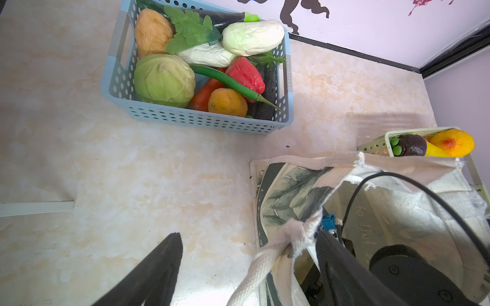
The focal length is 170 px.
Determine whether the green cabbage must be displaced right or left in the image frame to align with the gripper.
right
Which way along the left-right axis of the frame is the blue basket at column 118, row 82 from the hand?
left
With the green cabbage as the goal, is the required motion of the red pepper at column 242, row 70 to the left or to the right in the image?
left
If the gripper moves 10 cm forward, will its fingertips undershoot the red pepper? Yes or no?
yes
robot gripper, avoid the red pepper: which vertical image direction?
down
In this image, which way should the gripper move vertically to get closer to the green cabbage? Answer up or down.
up
